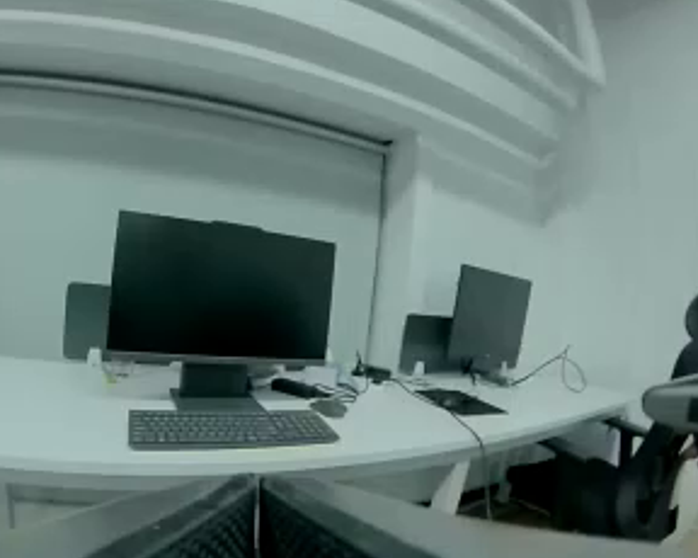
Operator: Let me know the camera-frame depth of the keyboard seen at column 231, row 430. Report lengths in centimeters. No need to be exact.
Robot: Around 66cm.
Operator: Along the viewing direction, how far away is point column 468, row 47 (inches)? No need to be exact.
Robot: Around 52in.
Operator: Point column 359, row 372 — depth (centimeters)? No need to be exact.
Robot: Around 128cm.
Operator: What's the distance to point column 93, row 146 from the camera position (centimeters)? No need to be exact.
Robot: Around 113cm.
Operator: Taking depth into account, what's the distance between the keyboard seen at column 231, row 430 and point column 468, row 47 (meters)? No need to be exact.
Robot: Around 1.54m.
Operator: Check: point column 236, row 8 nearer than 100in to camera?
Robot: Yes.
